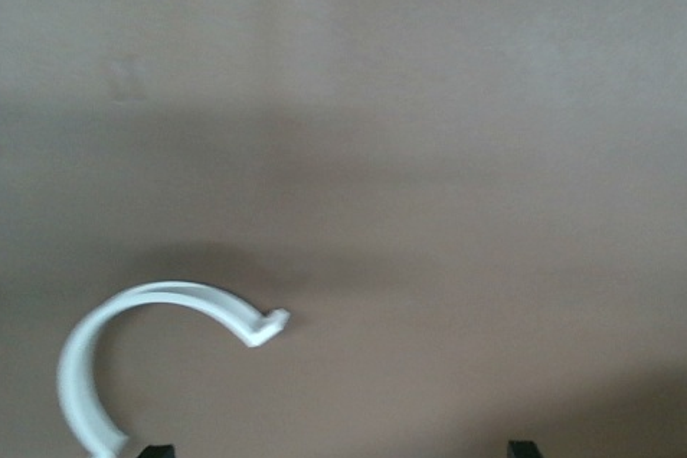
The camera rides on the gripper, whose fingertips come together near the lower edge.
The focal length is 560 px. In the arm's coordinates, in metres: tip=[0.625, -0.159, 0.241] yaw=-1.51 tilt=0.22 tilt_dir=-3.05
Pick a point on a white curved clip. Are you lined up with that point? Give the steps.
White curved clip: at (77, 369)
Spot straight below the gripper: (362, 226)
Offset right in the image ≈ -0.213 m
Offset up in the image ≈ -0.098 m
Image right, in the arm's axes = (cos(yaw), sin(yaw)) = (cos(-1.51), sin(-1.51)) = (0.061, -0.998)
Image up, in the arm's axes = (-sin(yaw), cos(yaw)) = (0.998, 0.061)
Move = offset right × image right + offset up × image up = -0.213 × (0.061, -0.998) + (-0.098) × (0.998, 0.061) = (-0.111, 0.207) m
Goal = tip + move = (0.625, -0.159) + (-0.111, 0.207) = (0.514, 0.048) m
Length of the move = √((-0.111)² + 0.207²) = 0.235 m
Lined up (within 0.02 m)? 0.235 ≥ 0.02, so no
